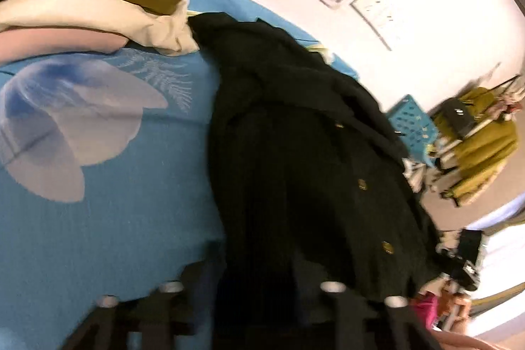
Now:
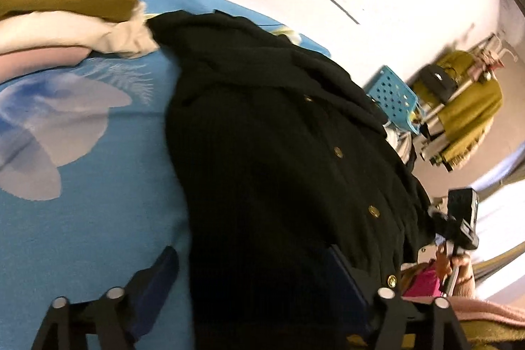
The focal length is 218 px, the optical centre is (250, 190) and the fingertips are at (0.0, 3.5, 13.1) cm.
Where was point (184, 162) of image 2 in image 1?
[221, 181]
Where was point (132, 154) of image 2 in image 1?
[165, 164]
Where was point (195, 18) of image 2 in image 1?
[237, 24]
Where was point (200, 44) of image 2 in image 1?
[244, 54]
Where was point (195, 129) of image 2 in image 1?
[236, 148]
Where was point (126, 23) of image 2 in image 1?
[168, 17]
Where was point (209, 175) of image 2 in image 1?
[246, 198]
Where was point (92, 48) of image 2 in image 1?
[130, 38]
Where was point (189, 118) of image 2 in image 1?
[234, 133]
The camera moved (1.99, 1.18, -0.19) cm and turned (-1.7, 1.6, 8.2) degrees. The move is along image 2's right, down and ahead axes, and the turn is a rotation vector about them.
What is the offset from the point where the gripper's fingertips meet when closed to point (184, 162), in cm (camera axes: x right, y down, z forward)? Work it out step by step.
In image 1: (221, 181)
Lens distortion: small
Without the rotation = (221, 181) rotated by (1.7, -1.6, -8.2) degrees = (213, 179)
Parallax in x = 213 - 184 = 29 px
Pixels from centre = 213 - 250 = -37 px
Depth = (focal length * move right - pixels from centre * move ahead) / parallax = (218 * 1.99 - (-37) * (-0.19)) / 29 = (433.82 - 7.03) / 29 = 426.79 / 29 = 14.7 cm
Right of the camera ≈ -4.6 cm
Down from the camera ≈ -1.9 cm
Offset = (right, down, depth) - fingertips = (-4.6, -1.9, 14.7) - (0.0, 3.5, 13.1) = (-4.6, -5.4, 1.6) cm
Between the fingers? no
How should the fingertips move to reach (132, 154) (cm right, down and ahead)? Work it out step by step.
In image 1: (165, 164)
Lens distortion: too large to triangulate
Depth by eye ≈ 12.8 cm
Right of the camera ≈ -7.8 cm
Down from the camera ≈ -2.4 cm
Offset = (right, down, depth) - fingertips = (-7.8, -2.4, 12.8) - (0.0, 3.5, 13.1) = (-7.8, -5.9, -0.3) cm
Between the fingers? no
